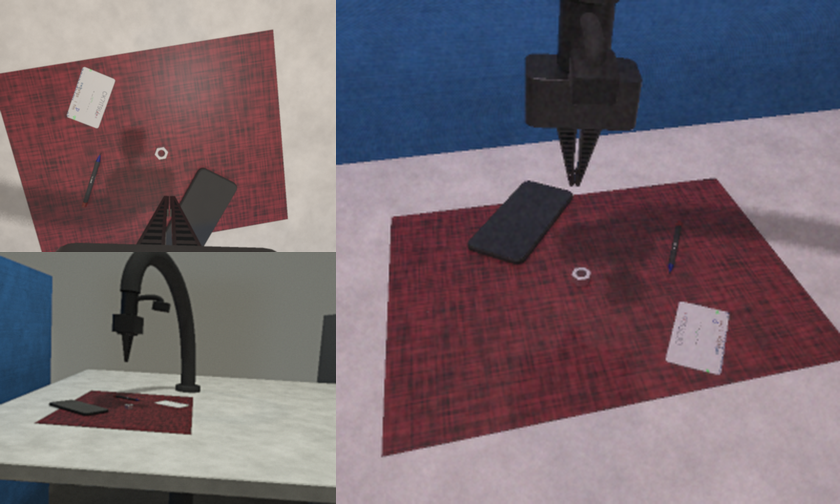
**Determine whether the phone located at (204, 203) is positioned at a distance of less than 700 millimeters from the camera. (yes/no)**
Yes

**i need the depth for the pen located at (91, 181)
Measure in millimeters.**
255 millimeters

**distance camera the card located at (90, 97)
Measure in millimeters.**
246 millimeters

**How far back from the lens is pixel (73, 44), in millimeters?**
238 millimeters

**What's the distance from my viewpoint to the nut located at (161, 156), in millimeters?**
253 millimeters

**Say the depth of pixel (323, 8). Measure in millimeters.**
244 millimeters

